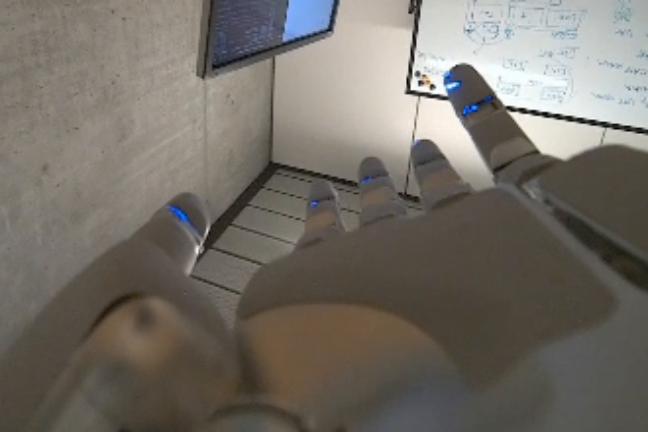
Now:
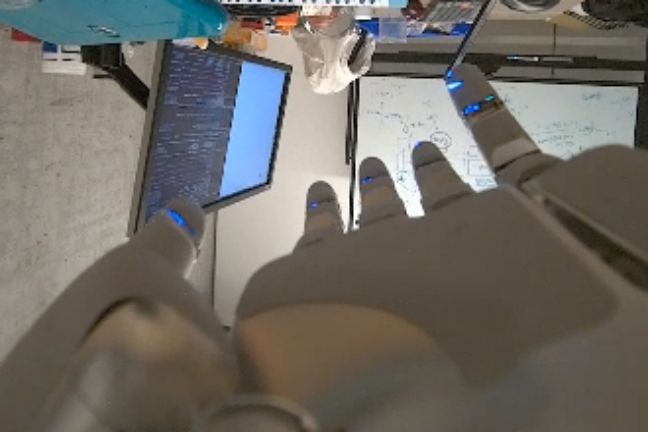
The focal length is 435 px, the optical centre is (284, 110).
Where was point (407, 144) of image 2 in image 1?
out of view
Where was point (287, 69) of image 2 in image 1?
out of view
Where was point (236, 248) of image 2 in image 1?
[294, 92]
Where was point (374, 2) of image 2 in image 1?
out of view
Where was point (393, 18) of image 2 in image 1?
out of view
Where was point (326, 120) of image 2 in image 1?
out of view
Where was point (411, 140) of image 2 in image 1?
out of view
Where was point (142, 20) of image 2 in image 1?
out of view
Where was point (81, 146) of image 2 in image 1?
out of view
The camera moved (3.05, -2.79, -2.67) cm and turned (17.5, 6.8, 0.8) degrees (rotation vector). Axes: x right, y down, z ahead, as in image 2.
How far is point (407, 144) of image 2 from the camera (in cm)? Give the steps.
Match in image 1: out of view, so can't triangulate
Depth by eye: about 204.0 cm
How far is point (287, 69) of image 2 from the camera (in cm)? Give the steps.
Match in image 1: out of view, so can't triangulate
Depth by eye: about 133.7 cm
